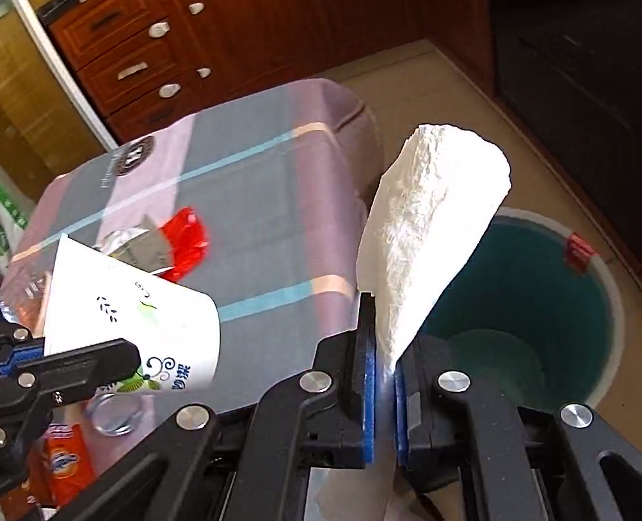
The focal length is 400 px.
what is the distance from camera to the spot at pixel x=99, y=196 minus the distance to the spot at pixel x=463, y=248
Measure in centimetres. 42.3
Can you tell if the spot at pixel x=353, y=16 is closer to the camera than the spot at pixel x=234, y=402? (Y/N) N.
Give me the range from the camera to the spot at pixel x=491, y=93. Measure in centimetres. 92.1
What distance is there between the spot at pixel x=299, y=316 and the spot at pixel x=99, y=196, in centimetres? 41.5
